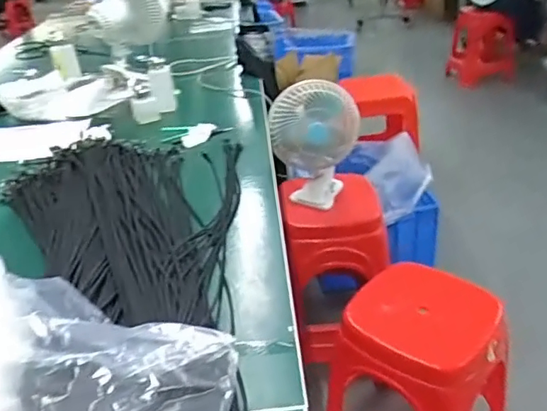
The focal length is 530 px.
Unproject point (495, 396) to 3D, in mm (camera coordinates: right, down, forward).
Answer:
(526, 453, 1250)

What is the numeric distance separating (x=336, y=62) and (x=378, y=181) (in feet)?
4.38

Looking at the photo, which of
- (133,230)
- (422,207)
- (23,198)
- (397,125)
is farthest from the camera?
(397,125)

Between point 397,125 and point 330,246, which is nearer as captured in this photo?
point 330,246

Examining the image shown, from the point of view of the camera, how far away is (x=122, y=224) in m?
0.76

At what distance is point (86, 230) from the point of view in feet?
2.50

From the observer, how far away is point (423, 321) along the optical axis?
1071mm

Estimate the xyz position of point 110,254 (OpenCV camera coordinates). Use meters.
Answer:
(-0.221, 0.066, 0.716)

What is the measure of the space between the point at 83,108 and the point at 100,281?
78.0 cm

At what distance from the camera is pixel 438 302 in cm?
105.5

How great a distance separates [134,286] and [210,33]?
1838 millimetres

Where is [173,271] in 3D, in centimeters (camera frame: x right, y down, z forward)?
(-12.5, 8.2, 66.2)

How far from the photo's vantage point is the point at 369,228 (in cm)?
132.3

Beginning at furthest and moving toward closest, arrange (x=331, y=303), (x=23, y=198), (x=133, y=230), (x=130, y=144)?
(x=331, y=303)
(x=130, y=144)
(x=23, y=198)
(x=133, y=230)

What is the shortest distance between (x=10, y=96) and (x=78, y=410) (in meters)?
1.10

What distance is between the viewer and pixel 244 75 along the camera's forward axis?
59.54 inches

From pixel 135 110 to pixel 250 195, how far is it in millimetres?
366

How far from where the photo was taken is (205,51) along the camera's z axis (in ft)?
7.65

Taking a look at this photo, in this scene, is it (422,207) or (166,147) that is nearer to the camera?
(166,147)

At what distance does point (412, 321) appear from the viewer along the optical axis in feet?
3.52

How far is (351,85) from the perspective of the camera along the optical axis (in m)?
2.13

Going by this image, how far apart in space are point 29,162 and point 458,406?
945 mm

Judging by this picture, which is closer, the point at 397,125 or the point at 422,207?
the point at 422,207
